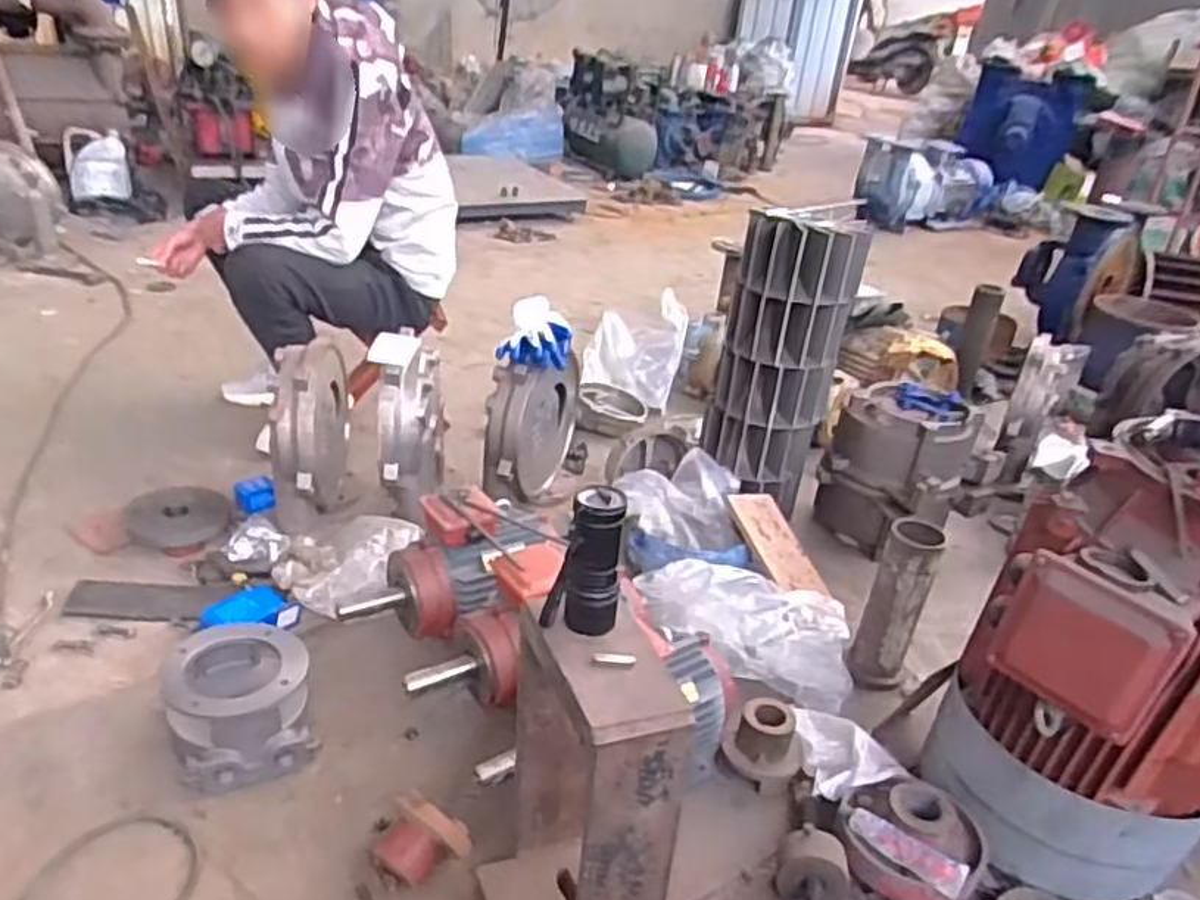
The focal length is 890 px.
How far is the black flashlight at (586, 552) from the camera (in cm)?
83.0
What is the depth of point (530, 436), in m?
1.749
